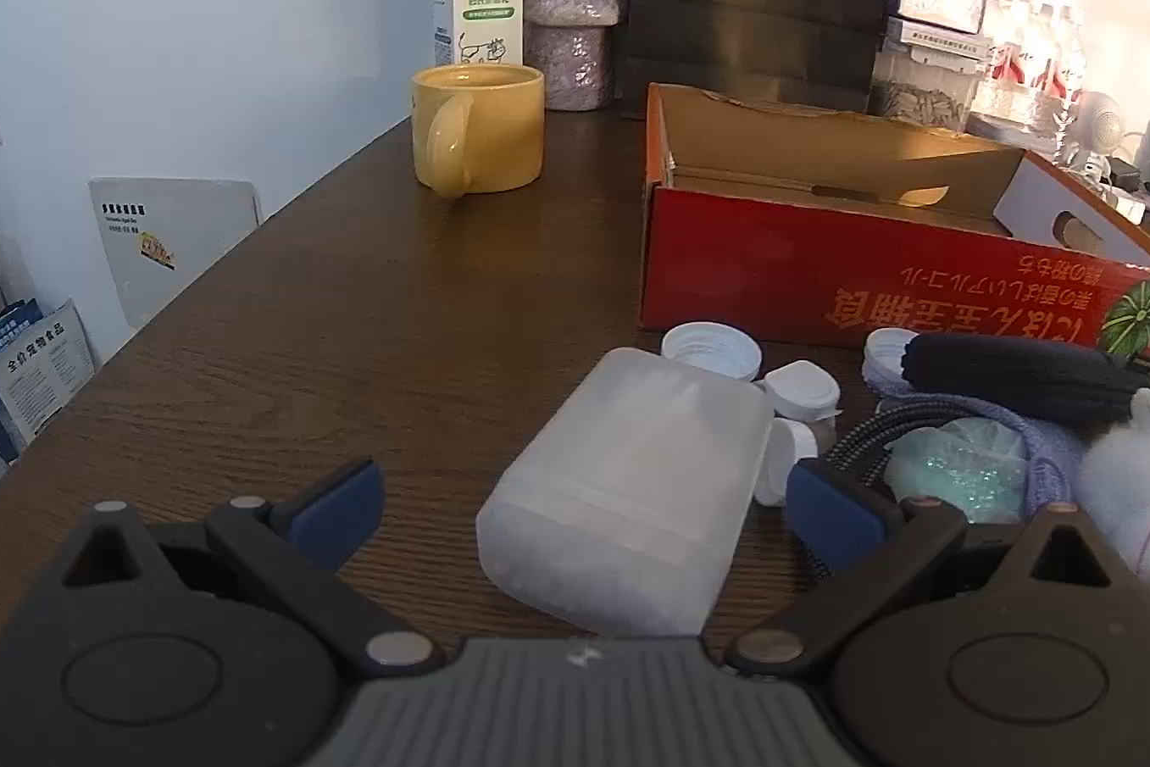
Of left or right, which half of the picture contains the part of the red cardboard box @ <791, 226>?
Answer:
Right
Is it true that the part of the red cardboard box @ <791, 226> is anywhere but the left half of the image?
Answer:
Yes
